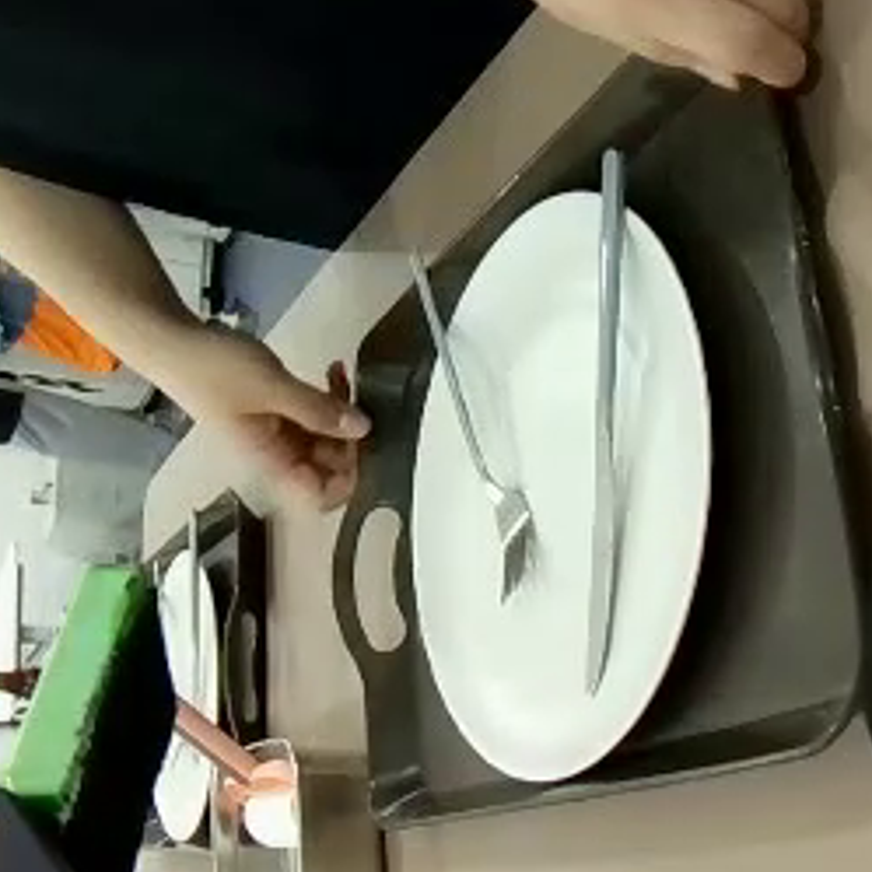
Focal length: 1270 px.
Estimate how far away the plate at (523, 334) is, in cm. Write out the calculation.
Real size ≈ 26.1 cm
Opposite edges: (542, 780), (581, 193)
Size in pixels = √((581 - 542)² + (780 - 193)²) = 588 px
Depth = focal length · real size / size in pixels = 1270 · 26.1 / 588 = 56.4 cm
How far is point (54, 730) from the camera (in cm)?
10.5
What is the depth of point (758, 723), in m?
0.426
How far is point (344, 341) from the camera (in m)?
0.852
